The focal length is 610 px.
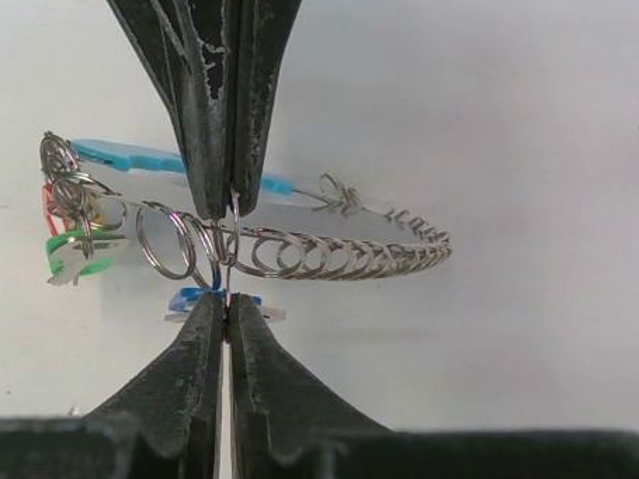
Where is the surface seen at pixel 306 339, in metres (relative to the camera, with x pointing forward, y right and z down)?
(0.291, -0.007, 0.048)

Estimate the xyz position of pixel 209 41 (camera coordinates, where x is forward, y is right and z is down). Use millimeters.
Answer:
(117, -22, -39)

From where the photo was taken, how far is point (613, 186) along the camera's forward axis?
38.3cm

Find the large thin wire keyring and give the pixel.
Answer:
[334,257]

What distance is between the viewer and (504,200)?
0.353m

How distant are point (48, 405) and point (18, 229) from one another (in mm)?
78

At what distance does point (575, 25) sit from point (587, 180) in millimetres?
105

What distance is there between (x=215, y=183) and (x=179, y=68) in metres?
0.027

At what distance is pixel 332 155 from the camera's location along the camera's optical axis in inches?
12.63

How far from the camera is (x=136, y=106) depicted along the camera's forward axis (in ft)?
0.944

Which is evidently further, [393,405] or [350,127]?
[350,127]

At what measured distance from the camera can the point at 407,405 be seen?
0.991 ft

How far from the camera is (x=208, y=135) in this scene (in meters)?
0.130

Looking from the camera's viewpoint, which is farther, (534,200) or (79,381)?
(534,200)

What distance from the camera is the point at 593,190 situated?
377 mm

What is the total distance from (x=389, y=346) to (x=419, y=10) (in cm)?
19.8

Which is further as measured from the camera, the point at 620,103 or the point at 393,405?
the point at 620,103

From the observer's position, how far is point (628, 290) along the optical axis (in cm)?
36.9
